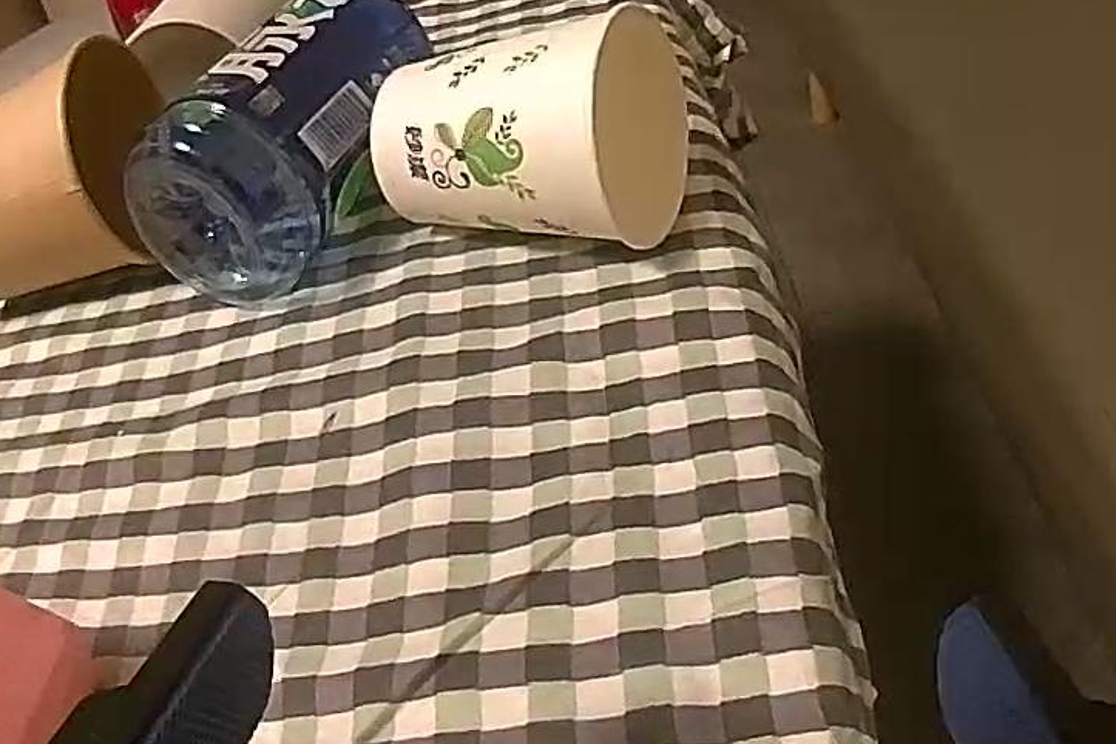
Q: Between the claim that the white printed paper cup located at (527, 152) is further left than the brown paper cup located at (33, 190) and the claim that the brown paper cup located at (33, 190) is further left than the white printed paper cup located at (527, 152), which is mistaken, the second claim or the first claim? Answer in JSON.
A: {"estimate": "the first claim"}
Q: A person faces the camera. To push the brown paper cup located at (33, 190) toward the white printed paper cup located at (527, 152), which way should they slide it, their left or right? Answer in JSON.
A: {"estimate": "left"}
